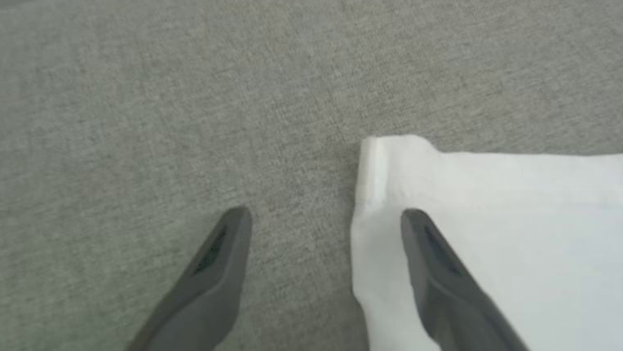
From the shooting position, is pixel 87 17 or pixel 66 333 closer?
pixel 66 333

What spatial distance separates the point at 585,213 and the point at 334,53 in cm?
9.6

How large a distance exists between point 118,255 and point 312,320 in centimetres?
5.5

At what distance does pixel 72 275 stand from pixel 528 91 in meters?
0.150

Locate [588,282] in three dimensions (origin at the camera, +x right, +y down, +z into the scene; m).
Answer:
(0.082, 0.032, 0.111)

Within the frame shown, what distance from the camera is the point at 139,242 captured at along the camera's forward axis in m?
0.111

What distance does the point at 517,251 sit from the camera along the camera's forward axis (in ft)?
0.372

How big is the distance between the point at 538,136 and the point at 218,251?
106 millimetres

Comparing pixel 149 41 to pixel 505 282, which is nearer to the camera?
pixel 505 282

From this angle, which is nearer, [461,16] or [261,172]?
[261,172]

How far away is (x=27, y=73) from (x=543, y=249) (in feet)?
0.548

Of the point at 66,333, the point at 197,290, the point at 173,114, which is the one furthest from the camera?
the point at 173,114

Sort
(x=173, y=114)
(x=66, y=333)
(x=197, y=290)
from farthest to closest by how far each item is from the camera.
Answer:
(x=173, y=114) > (x=66, y=333) > (x=197, y=290)

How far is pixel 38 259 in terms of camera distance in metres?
0.109

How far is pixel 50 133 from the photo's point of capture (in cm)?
12.2

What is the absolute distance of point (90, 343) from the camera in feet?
0.335

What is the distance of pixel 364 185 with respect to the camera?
118 mm

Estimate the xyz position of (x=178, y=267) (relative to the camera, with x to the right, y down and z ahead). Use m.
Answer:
(-0.036, 0.025, 0.109)

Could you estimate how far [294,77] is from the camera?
0.131 m

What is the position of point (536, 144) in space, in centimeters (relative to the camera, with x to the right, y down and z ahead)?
(7.4, -1.0, 12.6)

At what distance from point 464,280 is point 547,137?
76 mm

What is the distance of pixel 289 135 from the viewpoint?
12.4 centimetres

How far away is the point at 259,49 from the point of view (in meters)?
0.134
